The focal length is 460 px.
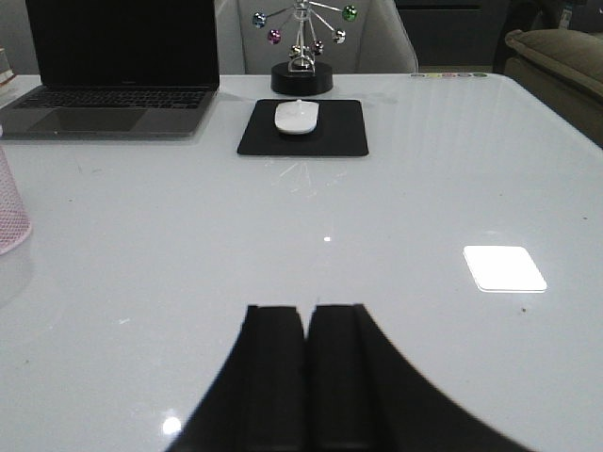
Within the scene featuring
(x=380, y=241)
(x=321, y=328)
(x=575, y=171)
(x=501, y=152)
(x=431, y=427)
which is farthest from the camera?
(x=501, y=152)

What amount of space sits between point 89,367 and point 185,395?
69 mm

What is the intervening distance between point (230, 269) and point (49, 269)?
0.149 metres

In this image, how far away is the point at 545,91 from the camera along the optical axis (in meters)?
1.354

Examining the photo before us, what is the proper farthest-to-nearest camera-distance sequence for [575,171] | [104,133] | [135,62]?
[135,62], [104,133], [575,171]

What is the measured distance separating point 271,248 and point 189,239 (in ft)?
0.250

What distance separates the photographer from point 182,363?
0.304m

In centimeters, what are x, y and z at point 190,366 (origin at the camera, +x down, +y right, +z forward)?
(9.8, -7.0, 30.1)

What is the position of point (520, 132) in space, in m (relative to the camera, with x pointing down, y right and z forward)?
(-0.110, 0.295, 0.622)

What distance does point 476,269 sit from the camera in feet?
1.250

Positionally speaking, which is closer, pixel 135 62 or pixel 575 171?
pixel 575 171

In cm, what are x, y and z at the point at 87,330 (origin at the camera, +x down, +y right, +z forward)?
(8.1, -14.9, 32.9)

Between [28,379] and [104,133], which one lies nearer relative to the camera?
[28,379]

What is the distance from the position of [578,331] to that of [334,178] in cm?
27.6

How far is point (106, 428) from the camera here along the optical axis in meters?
0.266

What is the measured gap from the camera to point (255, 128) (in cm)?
63.7

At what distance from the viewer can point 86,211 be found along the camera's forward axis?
1.520 feet

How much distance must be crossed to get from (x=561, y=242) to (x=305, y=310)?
0.787 ft

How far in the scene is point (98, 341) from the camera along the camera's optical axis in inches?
12.62

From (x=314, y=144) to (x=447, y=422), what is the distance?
1.745 feet

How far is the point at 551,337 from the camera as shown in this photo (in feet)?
1.048

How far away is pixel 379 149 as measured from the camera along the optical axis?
1.910 feet

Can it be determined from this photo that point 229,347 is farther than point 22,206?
No
